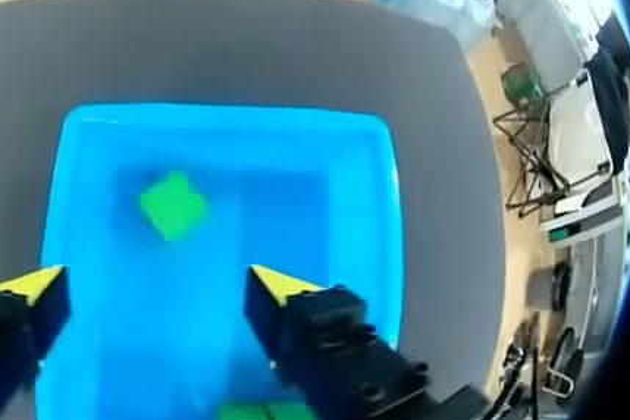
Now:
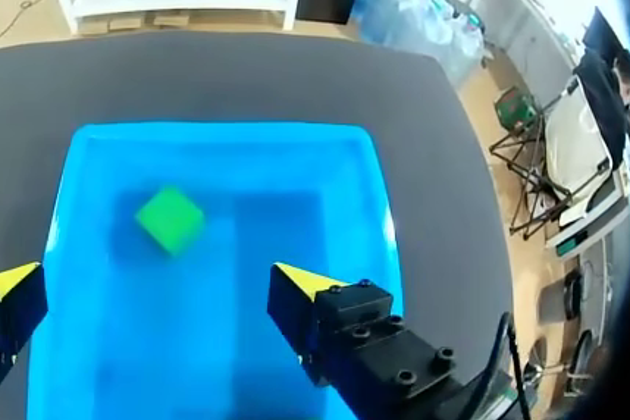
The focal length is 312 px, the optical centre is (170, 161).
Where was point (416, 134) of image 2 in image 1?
[429, 115]
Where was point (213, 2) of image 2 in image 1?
out of view
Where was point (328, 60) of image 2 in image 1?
[342, 25]
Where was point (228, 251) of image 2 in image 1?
[230, 234]
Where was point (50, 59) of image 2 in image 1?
[41, 17]
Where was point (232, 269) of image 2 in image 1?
[234, 253]
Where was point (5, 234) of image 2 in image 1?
[2, 212]
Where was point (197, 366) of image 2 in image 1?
[197, 348]
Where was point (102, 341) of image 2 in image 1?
[104, 323]
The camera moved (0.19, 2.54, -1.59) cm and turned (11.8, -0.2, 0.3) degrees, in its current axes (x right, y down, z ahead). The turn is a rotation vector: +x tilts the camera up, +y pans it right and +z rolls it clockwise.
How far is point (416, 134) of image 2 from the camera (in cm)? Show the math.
In image 1: (429, 115)
Lens distortion: too large to triangulate
Depth by eye ~ 22.6 cm
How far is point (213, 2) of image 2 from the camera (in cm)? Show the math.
In image 1: out of view, so can't triangulate
Depth by eye ~ 127.9 cm
